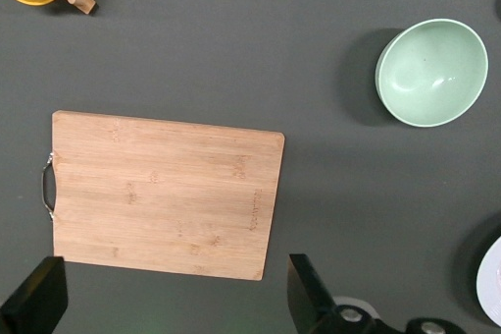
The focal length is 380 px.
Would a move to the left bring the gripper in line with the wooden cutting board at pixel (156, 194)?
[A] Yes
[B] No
A
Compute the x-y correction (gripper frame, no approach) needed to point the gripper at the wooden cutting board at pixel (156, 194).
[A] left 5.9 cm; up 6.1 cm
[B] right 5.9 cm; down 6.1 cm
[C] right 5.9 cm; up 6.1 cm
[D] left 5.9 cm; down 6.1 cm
D
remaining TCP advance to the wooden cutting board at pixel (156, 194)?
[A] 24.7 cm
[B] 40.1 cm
B
